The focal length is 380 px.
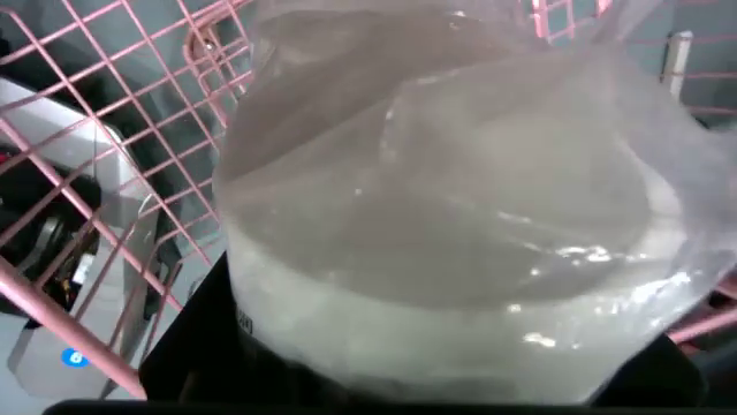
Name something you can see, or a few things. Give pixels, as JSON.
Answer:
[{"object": "pack", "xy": [461, 208]}, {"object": "cart", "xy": [103, 150]}]

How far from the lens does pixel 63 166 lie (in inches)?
21.23

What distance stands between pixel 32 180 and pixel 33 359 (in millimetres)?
363

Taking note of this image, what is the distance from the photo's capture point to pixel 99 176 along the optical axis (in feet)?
1.822

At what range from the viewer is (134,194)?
1.940 ft

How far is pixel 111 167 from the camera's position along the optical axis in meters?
0.551

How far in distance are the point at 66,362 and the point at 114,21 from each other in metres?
0.620

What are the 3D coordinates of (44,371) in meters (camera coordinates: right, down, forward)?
(-0.603, 0.304, 0.705)

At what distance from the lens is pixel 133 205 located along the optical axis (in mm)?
602

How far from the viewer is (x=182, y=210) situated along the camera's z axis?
74.5cm

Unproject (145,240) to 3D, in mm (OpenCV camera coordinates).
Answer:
(-399, 57, 678)

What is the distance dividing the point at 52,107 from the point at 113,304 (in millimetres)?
377

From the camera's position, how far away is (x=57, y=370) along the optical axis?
27.98 inches

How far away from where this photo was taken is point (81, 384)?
728mm
